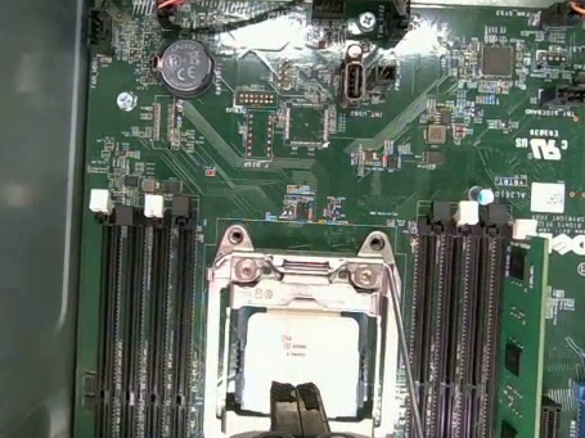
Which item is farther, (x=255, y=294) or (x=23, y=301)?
(x=255, y=294)

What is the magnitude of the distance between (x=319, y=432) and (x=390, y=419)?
0.302ft

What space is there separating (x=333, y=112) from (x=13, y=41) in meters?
0.115

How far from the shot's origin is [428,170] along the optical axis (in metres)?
0.203

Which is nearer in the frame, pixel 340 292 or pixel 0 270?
pixel 0 270

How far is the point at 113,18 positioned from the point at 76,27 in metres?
0.015

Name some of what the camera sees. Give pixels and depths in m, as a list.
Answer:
- cover [298,279]: 0.198 m
- cpu [298,353]: 0.197 m

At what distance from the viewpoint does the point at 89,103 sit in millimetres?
199

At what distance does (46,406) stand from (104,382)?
0.073ft

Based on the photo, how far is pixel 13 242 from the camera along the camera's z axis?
0.513 feet

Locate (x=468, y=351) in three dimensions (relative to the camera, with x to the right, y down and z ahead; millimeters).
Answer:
(68, 51, 203)

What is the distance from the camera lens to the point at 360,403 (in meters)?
0.201

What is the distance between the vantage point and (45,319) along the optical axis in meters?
0.183

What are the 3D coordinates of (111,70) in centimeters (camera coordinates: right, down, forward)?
(-7.3, -6.0, 19.9)

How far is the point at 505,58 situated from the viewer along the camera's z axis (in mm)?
201

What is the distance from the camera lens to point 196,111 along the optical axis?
0.656 feet

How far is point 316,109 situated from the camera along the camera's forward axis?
201 millimetres
